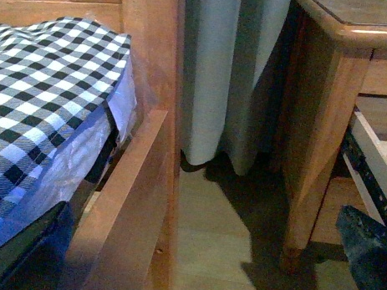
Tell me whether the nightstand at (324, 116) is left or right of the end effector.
Horizontally, the nightstand at (324, 116) is offset from the gripper to the right.
